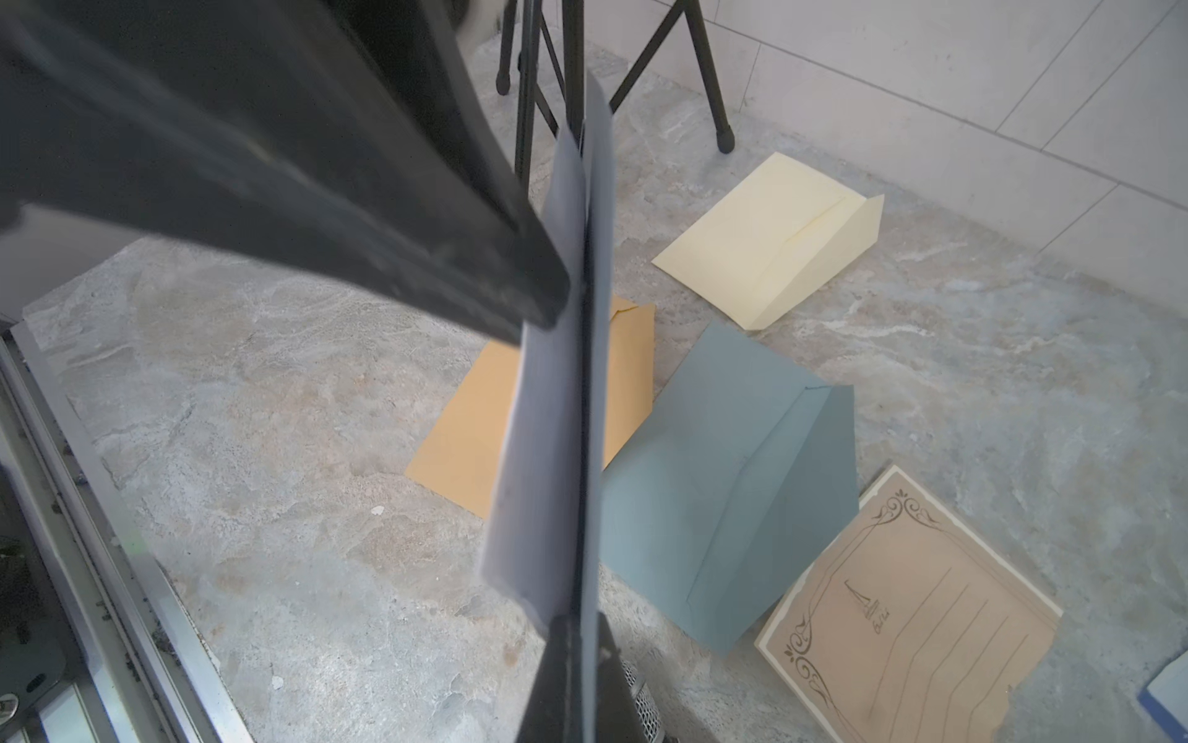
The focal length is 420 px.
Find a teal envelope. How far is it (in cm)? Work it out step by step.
Position in the image: (726, 489)
Edges: (648, 602), (814, 375)
Size in the image = √((814 − 648)² + (602 − 375)²) = 281 px
Real size ≈ 22.3 cm
Depth = focal length × real size / size in the image = 420 × 22.3 / 281 = 33.3 cm
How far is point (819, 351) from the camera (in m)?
0.37
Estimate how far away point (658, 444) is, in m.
0.33
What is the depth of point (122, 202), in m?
0.06
